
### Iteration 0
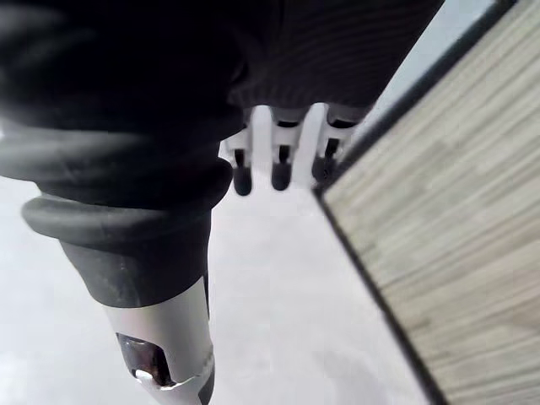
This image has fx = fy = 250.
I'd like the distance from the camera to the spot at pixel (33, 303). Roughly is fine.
The camera sees the spot at pixel (33, 303) at a depth of 312mm.

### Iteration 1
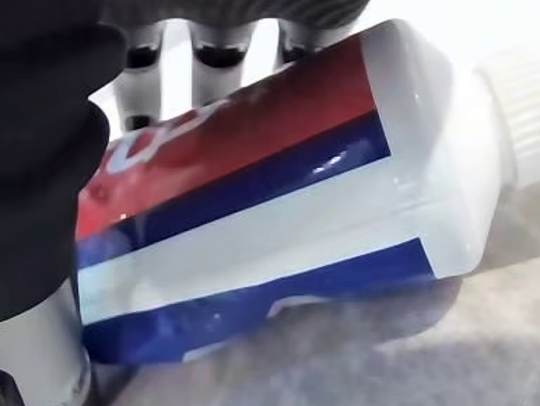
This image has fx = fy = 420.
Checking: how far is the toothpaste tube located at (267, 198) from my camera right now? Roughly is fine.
The toothpaste tube located at (267, 198) appears at a camera distance of 97mm.
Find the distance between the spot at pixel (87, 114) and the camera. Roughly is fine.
Relative to the camera, the spot at pixel (87, 114) sits at a depth of 62mm.
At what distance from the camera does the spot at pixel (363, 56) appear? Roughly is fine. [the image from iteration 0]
Measured from the camera, the spot at pixel (363, 56) is 65mm away.
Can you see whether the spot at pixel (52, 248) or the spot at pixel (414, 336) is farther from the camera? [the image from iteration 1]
Out of the spot at pixel (52, 248) and the spot at pixel (414, 336), the one further from the camera is the spot at pixel (414, 336).
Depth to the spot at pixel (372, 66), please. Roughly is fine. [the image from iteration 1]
The range from the camera to the spot at pixel (372, 66) is 88mm.
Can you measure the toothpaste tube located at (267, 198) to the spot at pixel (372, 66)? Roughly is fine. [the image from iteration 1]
The distance separating the toothpaste tube located at (267, 198) and the spot at pixel (372, 66) is roughly 34mm.
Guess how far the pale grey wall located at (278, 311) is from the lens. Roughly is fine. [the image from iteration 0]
From the lens, the pale grey wall located at (278, 311) is about 485mm away.
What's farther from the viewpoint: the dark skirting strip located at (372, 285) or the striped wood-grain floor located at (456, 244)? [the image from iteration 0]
Of the dark skirting strip located at (372, 285) and the striped wood-grain floor located at (456, 244), the one sitting further away is the dark skirting strip.
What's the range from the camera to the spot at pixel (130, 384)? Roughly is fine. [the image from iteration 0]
From the lens, the spot at pixel (130, 384) is about 309mm away.
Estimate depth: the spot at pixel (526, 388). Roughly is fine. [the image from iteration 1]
The spot at pixel (526, 388) is at a depth of 86mm.
